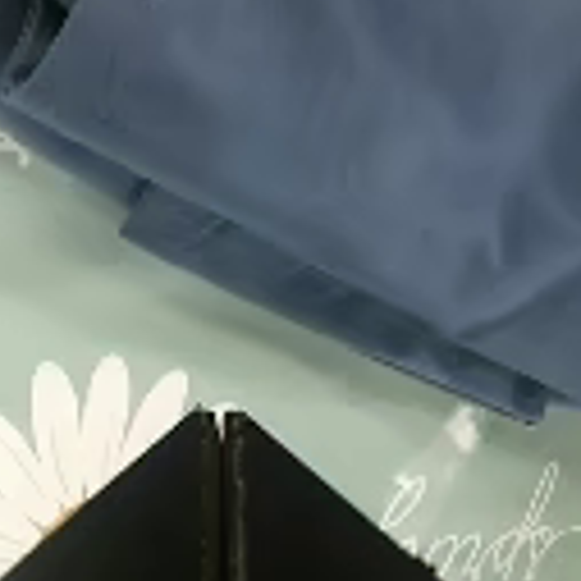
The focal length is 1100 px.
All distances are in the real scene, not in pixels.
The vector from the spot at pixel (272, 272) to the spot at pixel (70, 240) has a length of 2.4 inches.
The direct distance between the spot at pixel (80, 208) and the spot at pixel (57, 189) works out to 0.3 inches.
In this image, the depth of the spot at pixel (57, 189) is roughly 11.4 inches.
